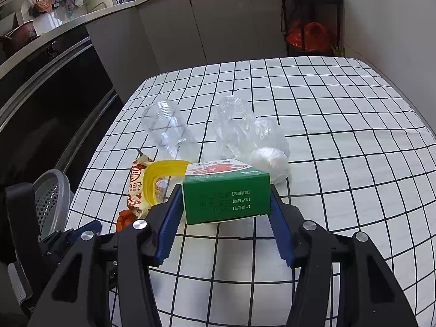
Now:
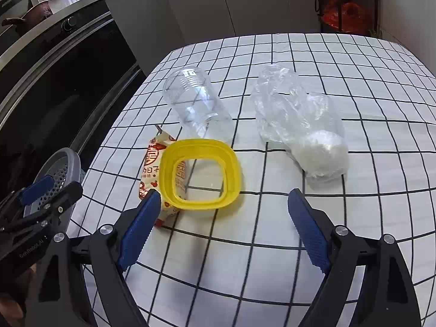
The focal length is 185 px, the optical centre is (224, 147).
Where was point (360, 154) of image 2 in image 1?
[303, 163]
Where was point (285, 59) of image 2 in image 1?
[244, 86]
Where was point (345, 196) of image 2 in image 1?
[290, 197]
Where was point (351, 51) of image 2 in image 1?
[306, 72]
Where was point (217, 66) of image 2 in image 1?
[186, 95]
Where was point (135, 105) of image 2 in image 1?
[116, 131]
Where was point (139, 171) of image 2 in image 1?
[125, 188]
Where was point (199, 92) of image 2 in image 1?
[171, 120]
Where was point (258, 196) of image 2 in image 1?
hidden
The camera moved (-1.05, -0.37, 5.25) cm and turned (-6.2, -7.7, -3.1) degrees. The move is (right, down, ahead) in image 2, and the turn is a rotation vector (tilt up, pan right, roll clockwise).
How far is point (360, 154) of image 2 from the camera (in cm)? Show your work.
In image 1: (303, 163)
Lens distortion: too large to triangulate
Estimated depth ≈ 15.2 cm
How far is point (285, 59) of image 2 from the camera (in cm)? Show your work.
In image 1: (244, 86)
Lens distortion: too large to triangulate
Estimated depth ≈ 29.2 cm
